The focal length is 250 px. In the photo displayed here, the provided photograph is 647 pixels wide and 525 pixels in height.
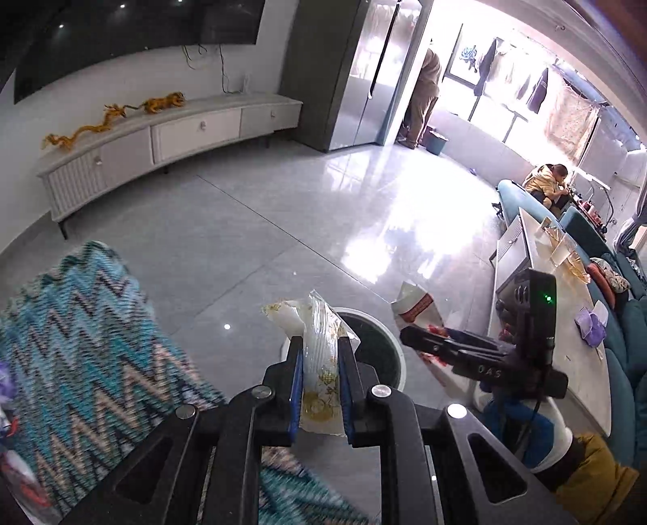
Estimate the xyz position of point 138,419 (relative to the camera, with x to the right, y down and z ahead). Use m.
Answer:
(-0.148, 0.112, 0.138)

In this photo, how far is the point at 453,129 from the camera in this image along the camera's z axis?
2.663 metres

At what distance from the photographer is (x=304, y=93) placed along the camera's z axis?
1.480 m

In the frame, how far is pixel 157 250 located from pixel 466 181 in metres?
3.007

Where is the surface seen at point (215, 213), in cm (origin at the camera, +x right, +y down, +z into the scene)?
(-46.8, -30.8, 101.9)

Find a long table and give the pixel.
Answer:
(566, 323)

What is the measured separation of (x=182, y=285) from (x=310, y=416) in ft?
2.598

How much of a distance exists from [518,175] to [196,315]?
13.056ft

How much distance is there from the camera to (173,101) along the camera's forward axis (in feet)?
2.981

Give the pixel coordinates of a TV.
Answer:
(142, 36)

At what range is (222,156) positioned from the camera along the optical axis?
4.603 ft

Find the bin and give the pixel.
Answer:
(394, 343)

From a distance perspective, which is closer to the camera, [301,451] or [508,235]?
[301,451]

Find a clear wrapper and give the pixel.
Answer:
(319, 343)

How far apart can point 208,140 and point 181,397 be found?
1469mm

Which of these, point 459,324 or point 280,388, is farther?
point 459,324

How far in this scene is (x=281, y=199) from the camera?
118.7 cm

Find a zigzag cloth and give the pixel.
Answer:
(81, 343)

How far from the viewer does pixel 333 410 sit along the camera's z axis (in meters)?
0.105

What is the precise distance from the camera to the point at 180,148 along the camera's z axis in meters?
1.062

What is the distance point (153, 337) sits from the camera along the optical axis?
0.639ft

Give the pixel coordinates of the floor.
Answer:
(282, 194)

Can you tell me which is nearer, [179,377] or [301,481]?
[301,481]
